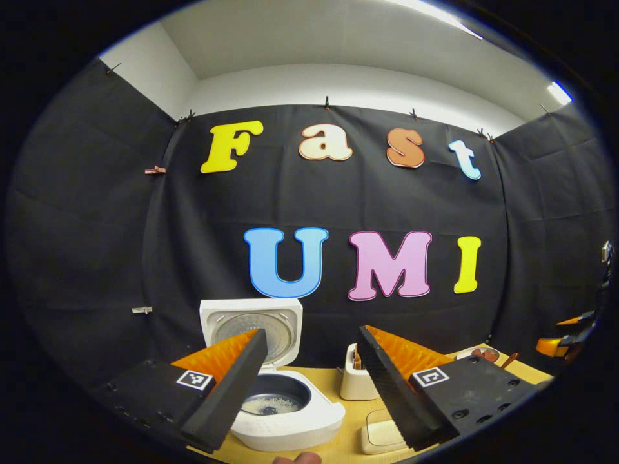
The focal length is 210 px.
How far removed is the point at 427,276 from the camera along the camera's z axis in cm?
73.3

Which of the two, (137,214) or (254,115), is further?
(254,115)

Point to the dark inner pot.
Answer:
(274, 394)

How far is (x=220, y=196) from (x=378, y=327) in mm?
901

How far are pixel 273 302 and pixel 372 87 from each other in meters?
1.35

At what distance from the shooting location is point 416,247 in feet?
2.48

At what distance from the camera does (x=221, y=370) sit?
7.7cm

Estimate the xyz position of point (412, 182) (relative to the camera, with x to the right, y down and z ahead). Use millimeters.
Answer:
(452, -250, 804)

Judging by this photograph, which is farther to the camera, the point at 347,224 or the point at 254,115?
the point at 254,115

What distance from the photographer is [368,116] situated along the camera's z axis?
34.23 inches

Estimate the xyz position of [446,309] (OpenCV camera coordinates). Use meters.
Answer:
(0.605, 0.382, 0.700)

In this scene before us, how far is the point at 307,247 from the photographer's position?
30.66 inches

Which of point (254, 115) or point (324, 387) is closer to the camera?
point (324, 387)

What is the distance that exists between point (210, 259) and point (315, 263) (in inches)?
16.95

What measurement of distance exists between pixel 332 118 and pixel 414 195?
57.2 centimetres

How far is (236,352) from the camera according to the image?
10.1 cm

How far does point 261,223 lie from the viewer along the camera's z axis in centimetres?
79.5

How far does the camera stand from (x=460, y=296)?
70.7cm
